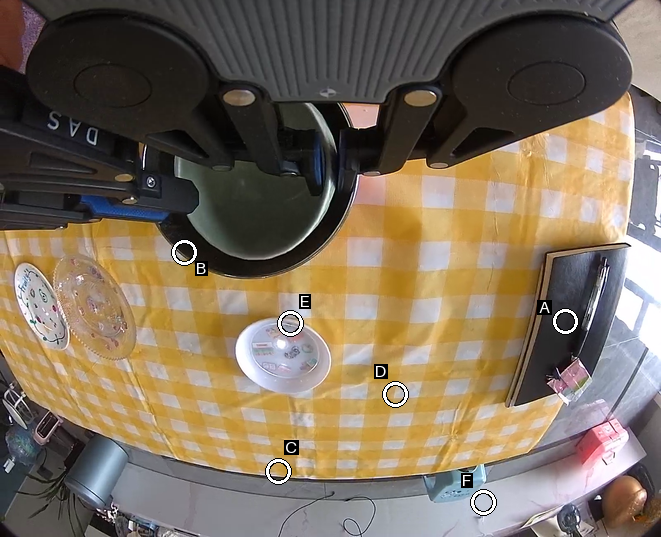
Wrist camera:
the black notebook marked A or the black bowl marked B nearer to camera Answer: The black bowl is nearer.
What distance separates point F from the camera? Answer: Around 99.7 cm.
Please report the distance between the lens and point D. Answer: Maybe 33.1 cm.
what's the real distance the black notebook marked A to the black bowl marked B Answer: It's about 36.6 cm.
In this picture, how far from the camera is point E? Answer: Roughly 29.1 cm from the viewpoint.
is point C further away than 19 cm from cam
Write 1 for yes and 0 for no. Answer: 1
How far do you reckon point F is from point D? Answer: Straight line: 137.2 cm.
